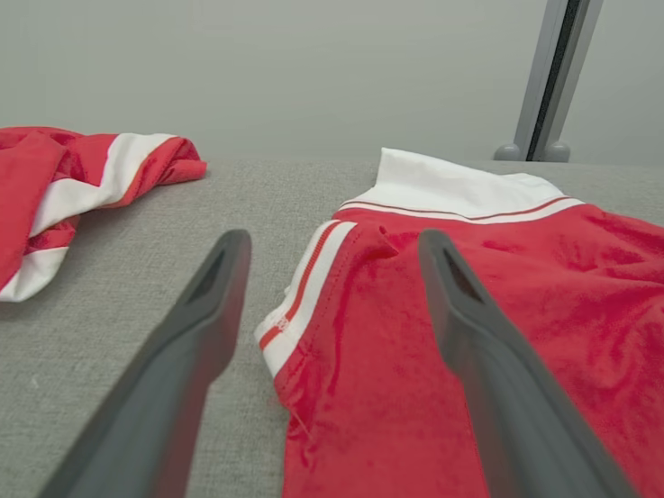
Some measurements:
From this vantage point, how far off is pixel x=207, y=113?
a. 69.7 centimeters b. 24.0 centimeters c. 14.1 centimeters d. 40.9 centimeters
a. 69.7 centimeters
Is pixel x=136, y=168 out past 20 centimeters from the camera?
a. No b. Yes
b. Yes
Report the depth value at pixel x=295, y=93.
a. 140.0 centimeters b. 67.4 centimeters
b. 67.4 centimeters
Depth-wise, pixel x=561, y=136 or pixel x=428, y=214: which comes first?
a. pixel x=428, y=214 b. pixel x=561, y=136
a. pixel x=428, y=214
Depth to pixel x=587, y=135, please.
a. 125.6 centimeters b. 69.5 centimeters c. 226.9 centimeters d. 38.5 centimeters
b. 69.5 centimeters
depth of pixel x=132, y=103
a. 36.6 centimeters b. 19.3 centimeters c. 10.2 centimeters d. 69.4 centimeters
d. 69.4 centimeters
